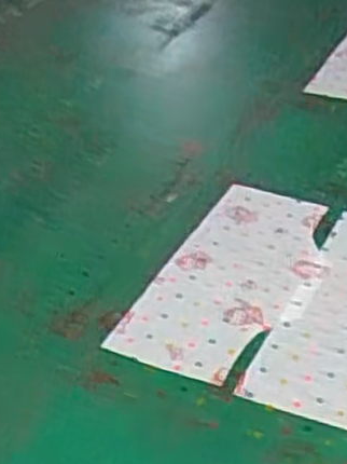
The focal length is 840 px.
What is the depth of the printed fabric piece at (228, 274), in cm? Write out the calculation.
Edge pixels: (297, 199), (158, 368)
Physical size ≈ 19.4 cm
Size in pixels = √((297 − 158)² + (368 − 199)²) = 219 px
Depth = focal length × physical size ÷ size in pixels = 840 × 19.4 ÷ 219 = 74.4 cm
